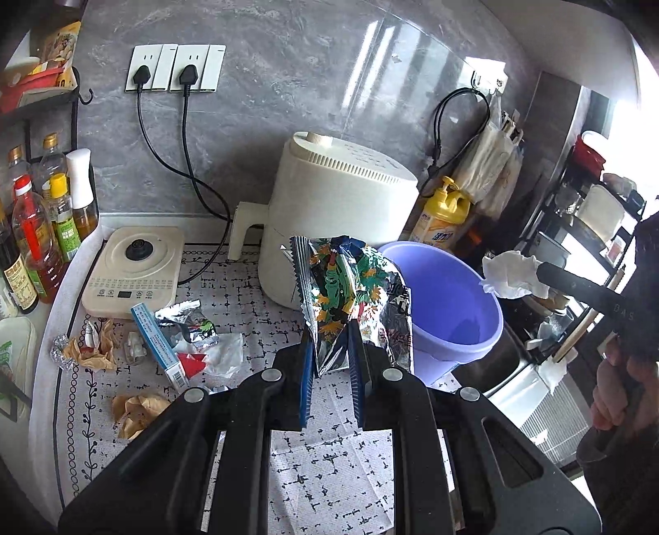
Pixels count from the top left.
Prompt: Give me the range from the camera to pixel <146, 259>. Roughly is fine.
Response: The camera is 355 mm from pixel <146, 259>.

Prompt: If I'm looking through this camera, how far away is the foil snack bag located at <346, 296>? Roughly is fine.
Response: Looks like 116 mm.

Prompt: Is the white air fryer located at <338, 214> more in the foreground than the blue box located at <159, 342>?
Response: no

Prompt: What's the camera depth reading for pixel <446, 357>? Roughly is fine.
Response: The camera is 220 mm from pixel <446, 357>.

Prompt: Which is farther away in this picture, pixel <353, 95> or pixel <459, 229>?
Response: It's pixel <459, 229>.

